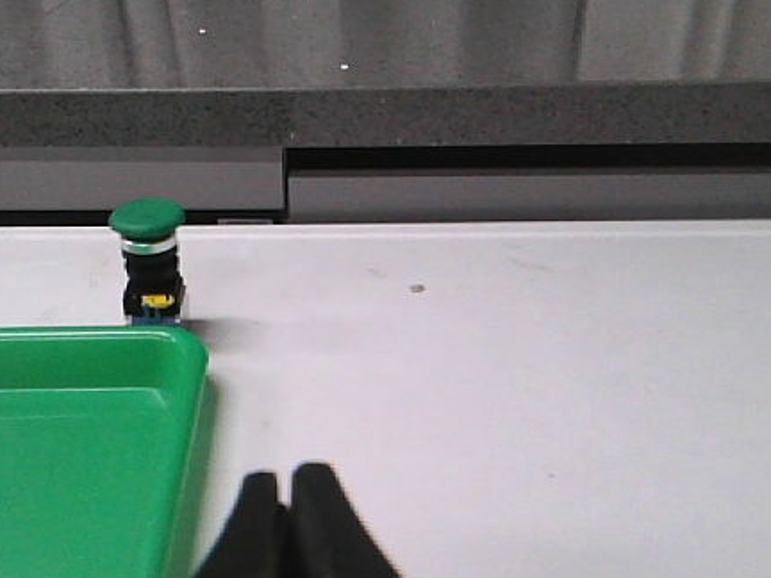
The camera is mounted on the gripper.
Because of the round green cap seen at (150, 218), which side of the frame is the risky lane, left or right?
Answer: Left.
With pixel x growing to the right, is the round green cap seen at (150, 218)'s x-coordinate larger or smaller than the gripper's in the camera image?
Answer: Smaller.
